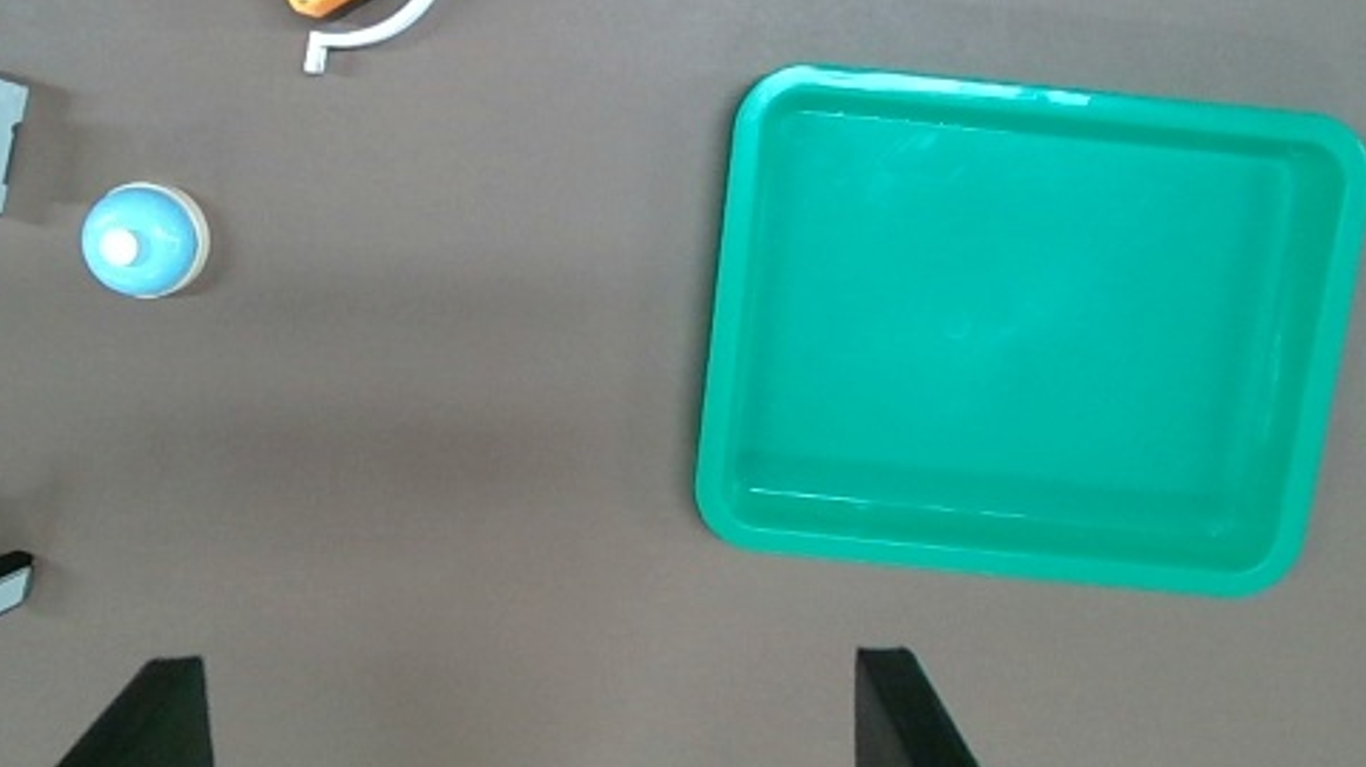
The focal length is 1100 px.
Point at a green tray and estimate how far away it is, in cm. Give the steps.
Position in the image: (1023, 325)
Edges: (714, 300), (1338, 362)
Size in the image = √((1338 − 714)² + (362 − 300)²) = 627 px
True size ≈ 33.0 cm
Depth = focal length × true size / size in the image = 1100 × 33.0 / 627 = 57.9 cm
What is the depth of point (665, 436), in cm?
62.3
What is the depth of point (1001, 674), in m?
0.636
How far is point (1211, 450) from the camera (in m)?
0.611
